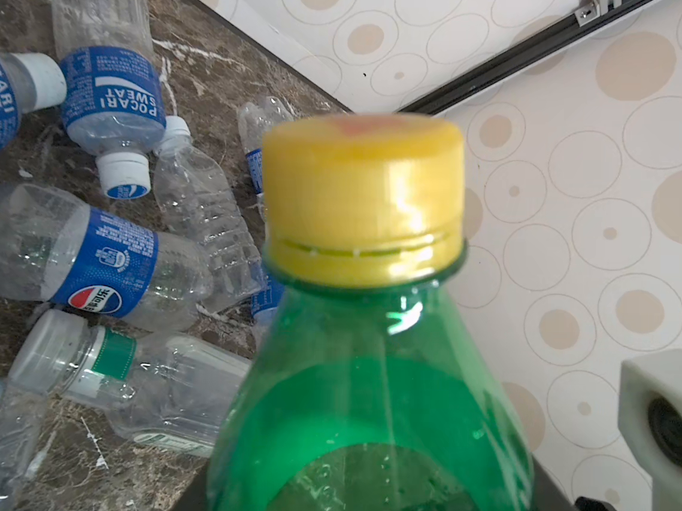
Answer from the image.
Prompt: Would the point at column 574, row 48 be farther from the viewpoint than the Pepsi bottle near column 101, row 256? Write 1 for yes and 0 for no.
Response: 1

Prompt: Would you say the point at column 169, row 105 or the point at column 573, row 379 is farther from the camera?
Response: the point at column 573, row 379

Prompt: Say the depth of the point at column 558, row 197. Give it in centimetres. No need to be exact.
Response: 63 centimetres

